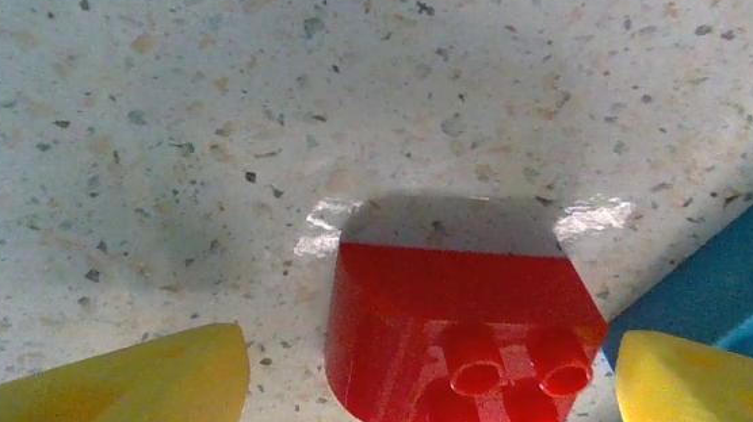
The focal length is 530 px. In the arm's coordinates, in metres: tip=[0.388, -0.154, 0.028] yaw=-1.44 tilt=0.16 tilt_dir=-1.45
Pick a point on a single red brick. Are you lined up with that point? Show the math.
Single red brick: at (451, 346)
Spot straight below the gripper: (431, 356)
Error right in the image: about 0.003 m
Error up in the image: about 0.004 m
Image right, in the arm's axes = (cos(yaw), sin(yaw)) = (cos(-1.44), sin(-1.44)) = (0.130, -0.991)
Image up, in the arm's axes = (-sin(yaw), cos(yaw)) = (0.991, 0.130)
Move = error right * image right + error up * image up = 0.003 * (0.130, -0.991) + 0.004 * (0.991, 0.130) = (0.004, -0.002) m
Goal = tip + move = (0.388, -0.154) + (0.004, -0.002) = (0.392, -0.156) m
Distance to move = sqrt(0.004^2 + (-0.002)^2) = 0.004 m
Lined up (within 0.02 m)? 0.004 < 0.02, so yes
